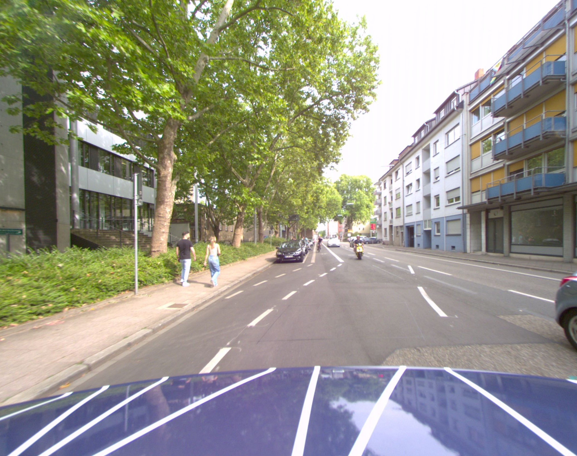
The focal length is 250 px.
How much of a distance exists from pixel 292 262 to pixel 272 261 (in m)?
1.48

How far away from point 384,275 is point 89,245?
1613 centimetres

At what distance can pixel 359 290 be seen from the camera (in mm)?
7585

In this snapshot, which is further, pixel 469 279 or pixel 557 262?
pixel 469 279

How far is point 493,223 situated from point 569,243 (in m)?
5.57

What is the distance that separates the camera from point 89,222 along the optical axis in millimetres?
22184

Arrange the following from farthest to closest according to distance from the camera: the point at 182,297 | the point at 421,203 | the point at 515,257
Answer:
the point at 421,203 > the point at 515,257 > the point at 182,297

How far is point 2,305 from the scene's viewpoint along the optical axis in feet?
16.1

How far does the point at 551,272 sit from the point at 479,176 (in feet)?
61.1

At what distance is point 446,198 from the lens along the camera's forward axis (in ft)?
74.2

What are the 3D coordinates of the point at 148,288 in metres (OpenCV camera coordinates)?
(-4.04, 1.81, 7.96)

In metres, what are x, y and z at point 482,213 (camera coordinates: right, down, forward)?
(14.49, -1.09, 17.28)

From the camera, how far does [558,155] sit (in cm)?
1185

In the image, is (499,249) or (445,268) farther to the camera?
(499,249)

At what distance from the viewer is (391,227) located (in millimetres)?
41696

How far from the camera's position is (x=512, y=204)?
1438cm

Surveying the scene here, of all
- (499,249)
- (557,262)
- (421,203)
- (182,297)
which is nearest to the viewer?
(557,262)

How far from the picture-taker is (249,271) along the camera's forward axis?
13068 mm

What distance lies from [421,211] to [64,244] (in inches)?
1205

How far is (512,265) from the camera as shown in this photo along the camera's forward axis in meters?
12.0

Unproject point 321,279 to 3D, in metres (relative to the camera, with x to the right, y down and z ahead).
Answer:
(1.43, 2.10, 10.09)

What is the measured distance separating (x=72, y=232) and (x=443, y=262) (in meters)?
22.1

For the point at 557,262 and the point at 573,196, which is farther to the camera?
the point at 573,196
